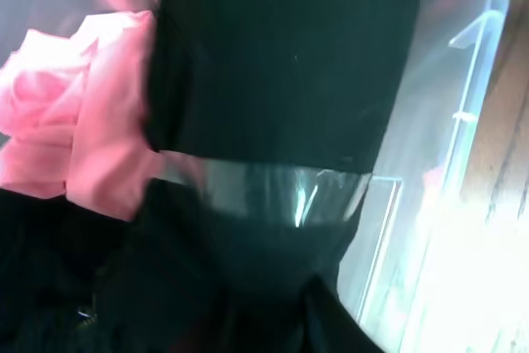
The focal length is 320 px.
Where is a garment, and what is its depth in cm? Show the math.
Location: (66, 103)
Edges: (70, 38), (78, 204)
Apparent size = √((78 - 70)² + (204 - 38)²) = 166 px
Physical size ≈ 11.1 cm
Distance = focal length · physical size / apparent size = 320 · 11.1 / 166 = 21.4 cm
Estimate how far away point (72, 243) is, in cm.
21.9
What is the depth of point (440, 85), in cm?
25.5
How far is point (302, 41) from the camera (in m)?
0.18
